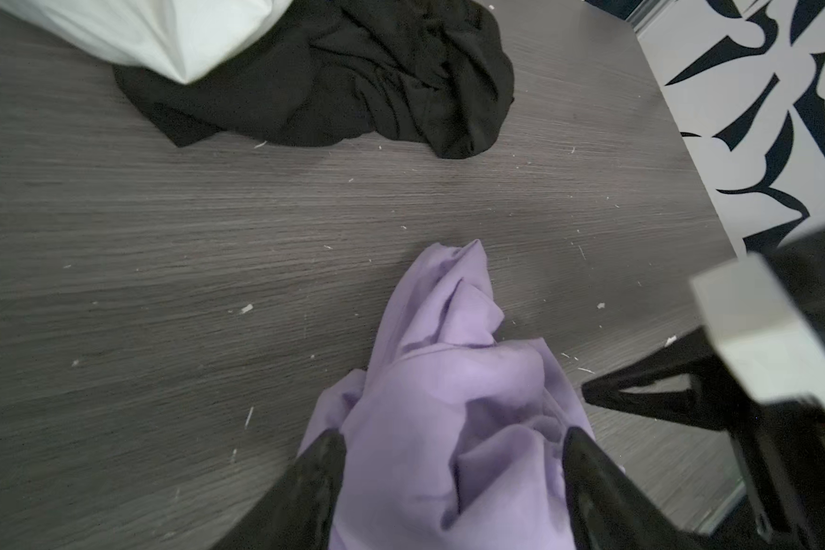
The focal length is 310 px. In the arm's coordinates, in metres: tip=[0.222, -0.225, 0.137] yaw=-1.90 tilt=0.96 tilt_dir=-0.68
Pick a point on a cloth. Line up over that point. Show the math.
Cloth: at (398, 67)
Where the gripper would land: (354, 433)
Gap right in the image ≈ -0.002 m
Gap up in the image ≈ 0.257 m
Image right, in the arm's axes = (cos(yaw), sin(yaw)) = (cos(-1.90), sin(-1.90)) = (-0.323, -0.946)
Image up, in the arm's axes = (-sin(yaw), cos(yaw)) = (0.946, -0.323)
Move = gap right × image right + gap up × image up = -0.002 × (-0.323, -0.946) + 0.257 × (0.946, -0.323) = (0.244, -0.081) m
Target = tip + move = (0.222, -0.225) + (0.244, -0.081) = (0.466, -0.306) m
Length of the move = √(0.244² + (-0.081)²) = 0.257 m
Lined up already (within 0.02 m)? 0.257 ≥ 0.02, so no
